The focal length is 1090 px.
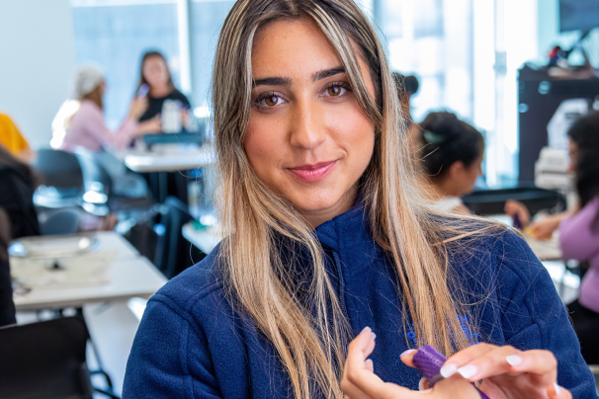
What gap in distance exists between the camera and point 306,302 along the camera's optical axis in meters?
1.13

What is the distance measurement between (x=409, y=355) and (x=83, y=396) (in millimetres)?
2354

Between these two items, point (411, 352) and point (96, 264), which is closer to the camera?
point (411, 352)

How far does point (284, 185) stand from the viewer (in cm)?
115

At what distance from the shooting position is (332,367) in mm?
1100

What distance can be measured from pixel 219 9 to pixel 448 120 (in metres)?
5.47

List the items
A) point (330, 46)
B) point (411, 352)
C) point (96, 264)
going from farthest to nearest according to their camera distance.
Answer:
point (96, 264) > point (330, 46) > point (411, 352)

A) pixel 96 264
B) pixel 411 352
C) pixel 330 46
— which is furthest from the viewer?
pixel 96 264

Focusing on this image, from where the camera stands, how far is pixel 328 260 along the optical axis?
1.17 meters

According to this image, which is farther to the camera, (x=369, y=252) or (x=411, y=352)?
(x=369, y=252)

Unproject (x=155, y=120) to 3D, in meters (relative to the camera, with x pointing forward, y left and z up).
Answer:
(7.88, 1.04, 0.56)

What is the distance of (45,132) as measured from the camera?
889cm

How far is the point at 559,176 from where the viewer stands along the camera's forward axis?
5.57 metres

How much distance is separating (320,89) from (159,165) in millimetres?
5438

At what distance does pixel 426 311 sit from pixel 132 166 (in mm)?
5510

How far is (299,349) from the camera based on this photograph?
1080 mm

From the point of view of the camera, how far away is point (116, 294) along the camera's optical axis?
137 inches

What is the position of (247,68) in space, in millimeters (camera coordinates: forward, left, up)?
(1131, 54, 133)

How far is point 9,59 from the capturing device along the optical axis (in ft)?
28.6

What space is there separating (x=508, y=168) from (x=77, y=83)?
418cm

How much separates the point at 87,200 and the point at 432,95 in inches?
149

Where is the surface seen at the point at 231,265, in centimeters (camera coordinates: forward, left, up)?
(112, 7, -7)
